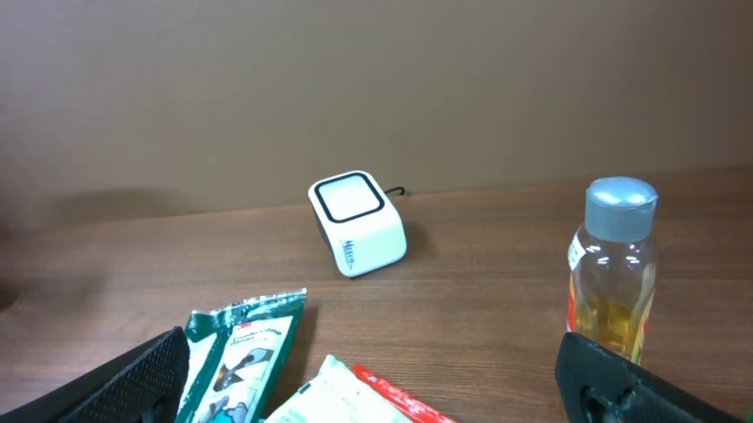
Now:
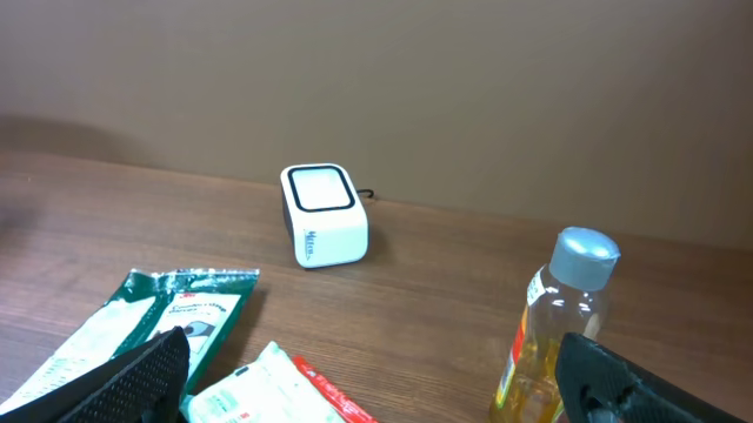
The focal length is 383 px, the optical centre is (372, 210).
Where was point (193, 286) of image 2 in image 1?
[249, 315]
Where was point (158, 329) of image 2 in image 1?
[223, 362]
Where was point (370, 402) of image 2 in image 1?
[435, 397]
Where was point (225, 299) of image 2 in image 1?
[279, 322]
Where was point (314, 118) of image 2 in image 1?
[330, 130]
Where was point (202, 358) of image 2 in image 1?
[266, 383]
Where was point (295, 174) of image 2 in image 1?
[322, 189]
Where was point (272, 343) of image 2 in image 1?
[329, 356]
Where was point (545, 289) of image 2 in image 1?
[585, 250]
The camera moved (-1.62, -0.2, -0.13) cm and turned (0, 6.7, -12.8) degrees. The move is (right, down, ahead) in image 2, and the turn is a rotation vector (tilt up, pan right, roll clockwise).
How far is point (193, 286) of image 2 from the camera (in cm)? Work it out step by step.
In image 1: (249, 315)
Lens distortion: small
With the camera's turn undone = (249, 315) rotated by (0, -6.7, 12.8) degrees = (176, 284)
Shift in x = 176 - 193 = -17 px
Pixels from centre = 176 - 372 = -196 px
Depth = (focal length * move right - pixels from centre * move ahead) / shift = (383 * (-1.62) - (-196) * (-0.13)) / (-17) = (-620.46 - 25.48) / (-17) = -645.94 / (-17) = 38.0 cm
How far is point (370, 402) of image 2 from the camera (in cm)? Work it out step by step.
In image 1: (435, 397)
Lens distortion: small
With the camera's turn undone = (435, 397) rotated by (0, -6.7, 12.8) degrees = (348, 400)
Shift in x = 348 - 370 = -22 px
Pixels from centre = 348 - 372 = -24 px
Depth = (focal length * move right - pixels from centre * move ahead) / shift = (383 * (-1.62) - (-24) * (-0.13)) / (-22) = (-620.46 - 3.12) / (-22) = -623.58 / (-22) = 28.3 cm
